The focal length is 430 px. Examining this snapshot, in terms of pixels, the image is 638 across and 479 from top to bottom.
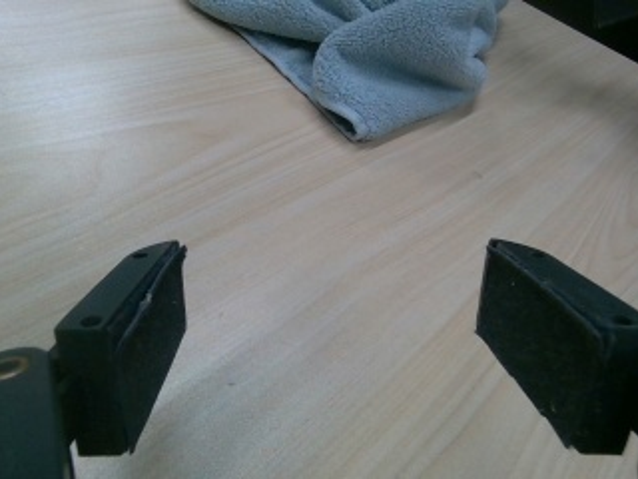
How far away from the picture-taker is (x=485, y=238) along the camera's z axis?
226 mm

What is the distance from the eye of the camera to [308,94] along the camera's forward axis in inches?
10.26

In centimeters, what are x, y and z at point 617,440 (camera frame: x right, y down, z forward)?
(4.8, 3.2, 7.3)

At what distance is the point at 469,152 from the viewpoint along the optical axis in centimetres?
27.6

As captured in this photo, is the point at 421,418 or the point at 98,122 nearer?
the point at 421,418

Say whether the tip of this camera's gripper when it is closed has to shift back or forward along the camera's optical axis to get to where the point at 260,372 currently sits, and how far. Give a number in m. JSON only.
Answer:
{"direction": "forward", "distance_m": 0.031}

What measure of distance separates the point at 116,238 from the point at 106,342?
0.109m

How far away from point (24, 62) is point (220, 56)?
106mm

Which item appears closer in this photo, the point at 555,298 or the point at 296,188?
the point at 555,298

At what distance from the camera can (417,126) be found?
27.7 cm

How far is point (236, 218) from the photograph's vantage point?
0.185 m

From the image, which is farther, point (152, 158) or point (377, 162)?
point (377, 162)

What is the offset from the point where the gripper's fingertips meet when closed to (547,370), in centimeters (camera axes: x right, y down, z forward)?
(3.9, 1.6, -3.3)

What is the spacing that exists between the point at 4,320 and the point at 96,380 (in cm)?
9.3

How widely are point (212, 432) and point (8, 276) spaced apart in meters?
0.086

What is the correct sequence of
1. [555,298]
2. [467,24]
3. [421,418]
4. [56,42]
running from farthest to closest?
[467,24]
[56,42]
[421,418]
[555,298]

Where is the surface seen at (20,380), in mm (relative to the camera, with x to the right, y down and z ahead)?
(-42, 20, 58)

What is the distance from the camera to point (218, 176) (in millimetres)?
197

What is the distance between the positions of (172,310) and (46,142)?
0.450ft

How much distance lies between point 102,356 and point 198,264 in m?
0.103

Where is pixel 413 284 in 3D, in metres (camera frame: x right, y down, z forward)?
(0.041, 0.020, 0.192)

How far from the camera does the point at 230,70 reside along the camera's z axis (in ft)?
0.840

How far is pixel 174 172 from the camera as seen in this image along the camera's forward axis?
19.1 cm

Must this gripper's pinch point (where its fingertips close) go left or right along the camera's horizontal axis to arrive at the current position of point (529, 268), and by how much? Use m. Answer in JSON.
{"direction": "right", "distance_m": 0.039}

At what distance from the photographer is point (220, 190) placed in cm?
19.2

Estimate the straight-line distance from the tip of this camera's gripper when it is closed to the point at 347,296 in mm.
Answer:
65

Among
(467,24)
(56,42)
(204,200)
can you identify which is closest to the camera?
(204,200)
